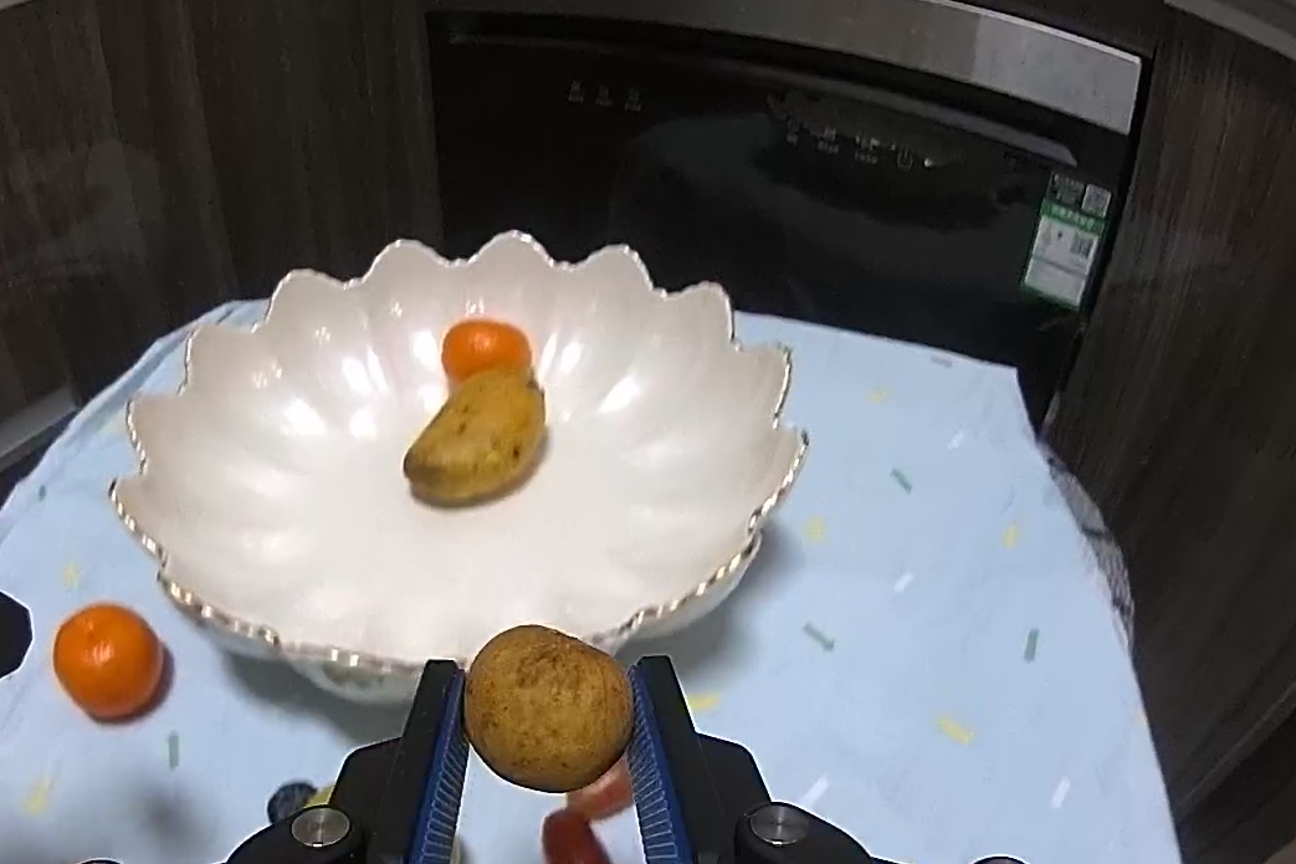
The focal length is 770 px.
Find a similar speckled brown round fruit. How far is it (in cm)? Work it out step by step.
Location: (543, 698)
Endpoints: (520, 783), (572, 638)
Apparent span = sqrt((572 - 520)**2 + (783 - 638)**2) = 154 px
Real span ~ 2.2 cm
Distance from the camera = focal length * real span / apparent span = 770 * 2.2 / 154 = 11.0 cm
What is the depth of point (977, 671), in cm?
26.0
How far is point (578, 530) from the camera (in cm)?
32.8
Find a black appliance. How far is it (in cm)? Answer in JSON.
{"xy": [902, 198], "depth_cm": 45.1}
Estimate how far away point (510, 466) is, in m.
0.330
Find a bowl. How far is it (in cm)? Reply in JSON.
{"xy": [267, 495], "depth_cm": 34.2}
